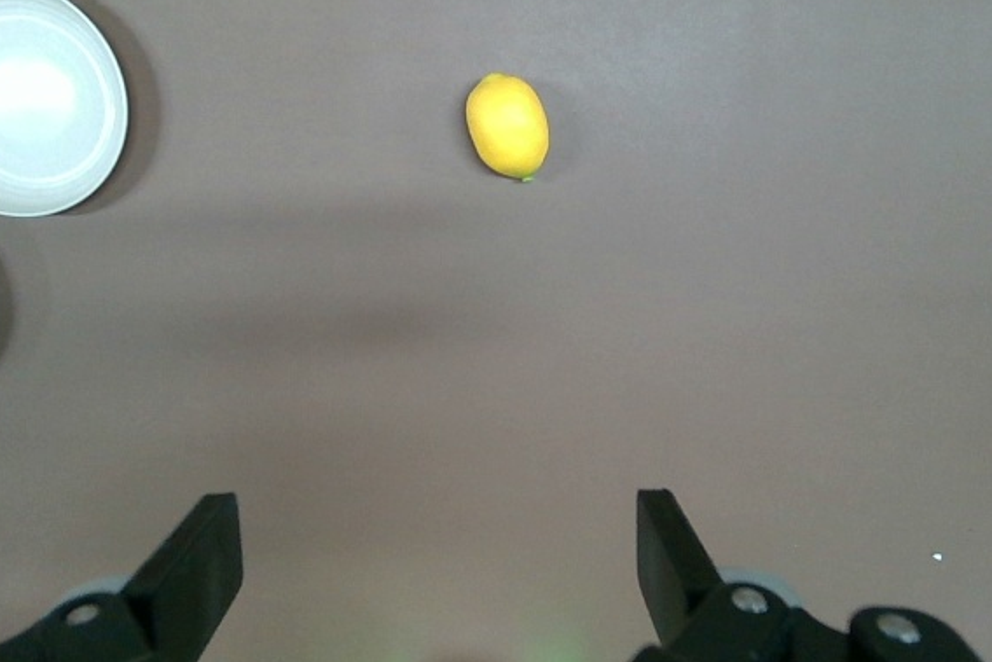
Input: How far the fingers are from the lemon? (in metres) Reply in plain English.
Output: About 0.40 m straight-line.
